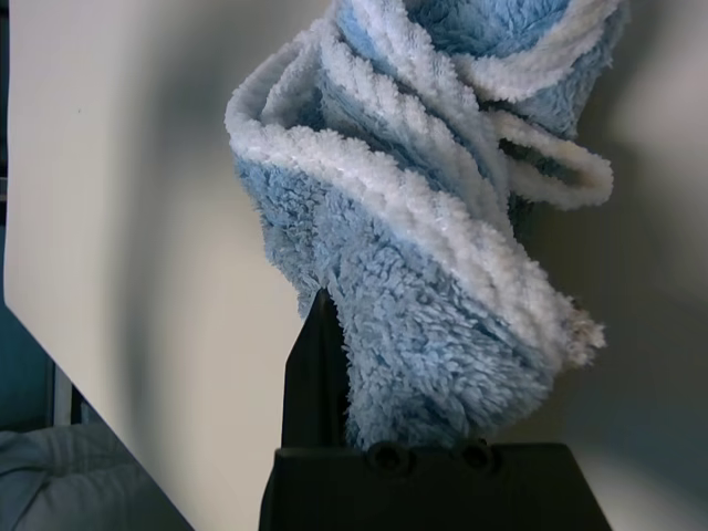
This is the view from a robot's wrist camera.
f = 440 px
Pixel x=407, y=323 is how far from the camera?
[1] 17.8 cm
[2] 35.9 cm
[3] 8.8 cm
[3]
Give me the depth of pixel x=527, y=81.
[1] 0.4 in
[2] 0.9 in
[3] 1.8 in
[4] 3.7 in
[4]
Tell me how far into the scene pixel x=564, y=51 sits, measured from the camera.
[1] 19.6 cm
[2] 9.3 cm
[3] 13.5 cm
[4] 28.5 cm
[2]
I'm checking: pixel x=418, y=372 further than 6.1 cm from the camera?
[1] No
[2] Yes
[2]
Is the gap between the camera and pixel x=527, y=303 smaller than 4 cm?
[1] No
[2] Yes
[1]
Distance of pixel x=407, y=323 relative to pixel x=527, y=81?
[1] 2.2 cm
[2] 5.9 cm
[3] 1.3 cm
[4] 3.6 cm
[2]
